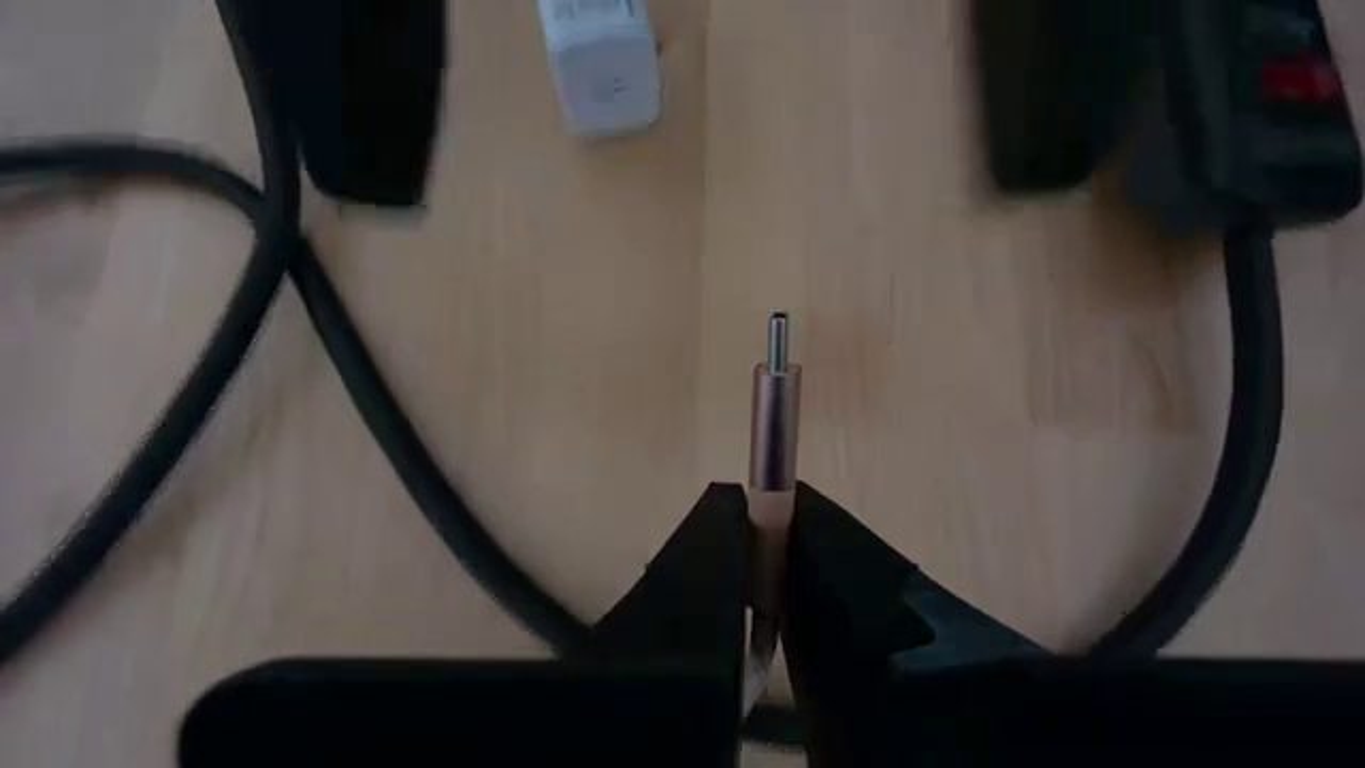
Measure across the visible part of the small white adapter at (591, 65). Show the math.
Actual span: about 2.8 cm
Opposite edges: (550, 73), (655, 53)
Span in the image = sqrt((655 - 550)^2 + (73 - 53)^2) = 107 px
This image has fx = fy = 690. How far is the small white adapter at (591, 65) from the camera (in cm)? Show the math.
Distance = focal length * actual span / span in the image = 690 * 2.8 / 107 = 18.1 cm
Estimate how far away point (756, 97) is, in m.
0.215
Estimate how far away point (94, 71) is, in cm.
22.0
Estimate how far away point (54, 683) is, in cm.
17.3
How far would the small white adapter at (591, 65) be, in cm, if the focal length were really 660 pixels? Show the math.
Distance = focal length * actual span / span in the image = 660 * 2.8 / 107 = 17.3 cm
